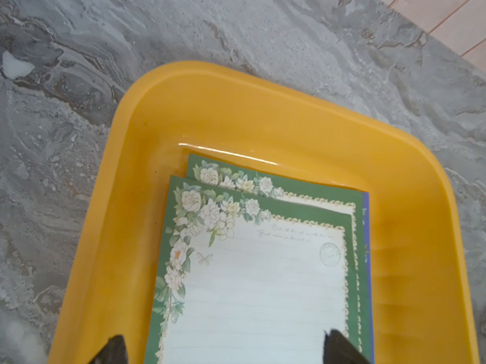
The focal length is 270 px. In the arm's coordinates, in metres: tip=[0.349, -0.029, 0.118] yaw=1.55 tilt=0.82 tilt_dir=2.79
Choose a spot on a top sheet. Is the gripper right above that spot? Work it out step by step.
Top sheet: at (257, 299)
Going straight down, the gripper lands at: (182, 312)
Gap right in the picture ≈ 0.056 m
Gap up in the picture ≈ 0.007 m
Picture right, in the arm's axes = (cos(yaw), sin(yaw)) = (cos(1.55), sin(1.55)) = (0.021, 1.000)
Picture up, in the arm's axes = (-sin(yaw), cos(yaw)) = (-1.000, 0.021)
Move = gap right · picture right + gap up · picture up = 0.056 · (0.021, 1.000) + 0.007 · (-1.000, 0.021) = (-0.006, 0.056) m
Target = tip + move = (0.349, -0.029) + (-0.006, 0.056) = (0.343, 0.027) m
Length of the move = √((-0.006)² + 0.056²) = 0.056 m
Lined up (within 0.02 m)? 0.056 ≥ 0.02, so no
